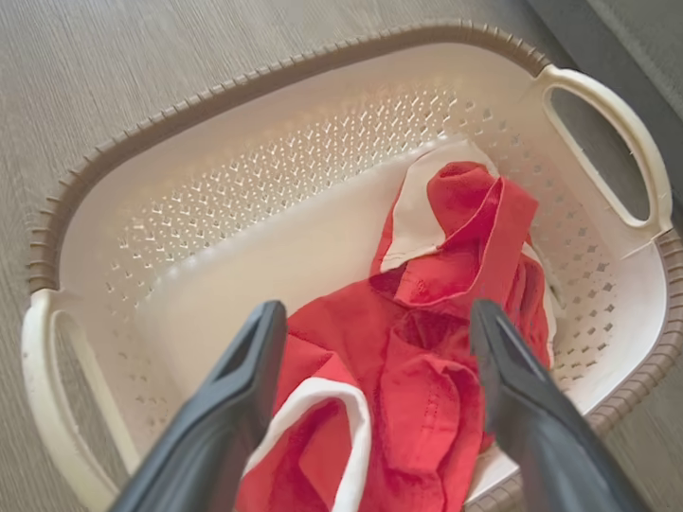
* **closer one (the spot at 229,32, the white basket at pixel 242,168):** The white basket at pixel 242,168
* **Euclidean distance the spot at 158,335 to the spot at 272,29:** 12 in
* **farther object (the spot at 158,335 | the spot at 272,29):** The spot at 272,29
* **more remote of the spot at 14,214 and the spot at 648,170:** The spot at 14,214
* **distance from camera to the spot at 320,193:** 13 in
